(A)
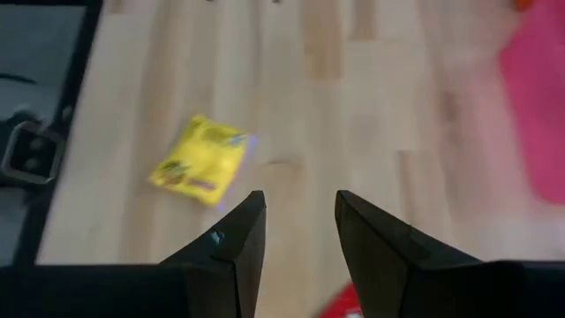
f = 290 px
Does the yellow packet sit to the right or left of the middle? Left.
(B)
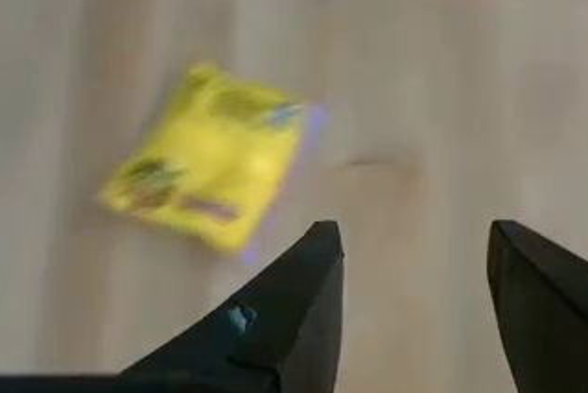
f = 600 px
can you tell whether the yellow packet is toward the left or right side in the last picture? Left.
